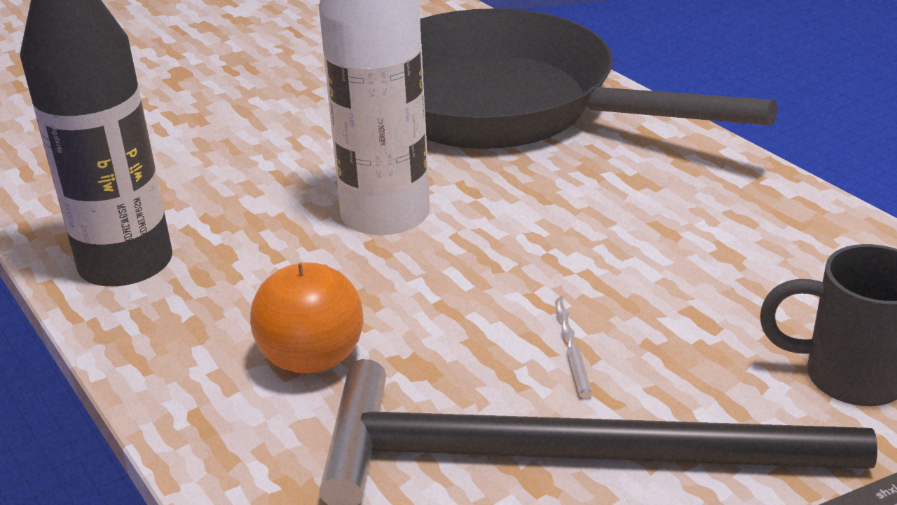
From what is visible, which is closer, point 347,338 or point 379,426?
point 379,426

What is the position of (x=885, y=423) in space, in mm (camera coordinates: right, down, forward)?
(283, 111, 753)

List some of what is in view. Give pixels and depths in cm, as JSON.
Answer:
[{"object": "mug", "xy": [847, 325], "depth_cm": 74.0}, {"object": "hammer", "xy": [565, 438], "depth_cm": 72.2}]

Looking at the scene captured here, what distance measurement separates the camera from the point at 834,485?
71.0cm

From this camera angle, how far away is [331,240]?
95.1 centimetres

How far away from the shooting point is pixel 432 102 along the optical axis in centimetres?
113.5

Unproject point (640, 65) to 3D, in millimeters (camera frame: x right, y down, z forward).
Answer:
(546, -532, 3309)

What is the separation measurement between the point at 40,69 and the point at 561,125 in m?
0.47

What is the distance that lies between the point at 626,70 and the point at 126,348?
8.586 ft

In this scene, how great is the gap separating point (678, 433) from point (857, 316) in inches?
5.38

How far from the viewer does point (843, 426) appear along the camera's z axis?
752 mm

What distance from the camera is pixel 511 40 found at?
121.3 cm

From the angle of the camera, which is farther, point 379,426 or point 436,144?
point 436,144

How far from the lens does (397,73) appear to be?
0.88 metres

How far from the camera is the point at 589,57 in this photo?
1.15 m

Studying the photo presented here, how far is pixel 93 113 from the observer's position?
2.705ft

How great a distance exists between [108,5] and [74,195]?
1.912ft
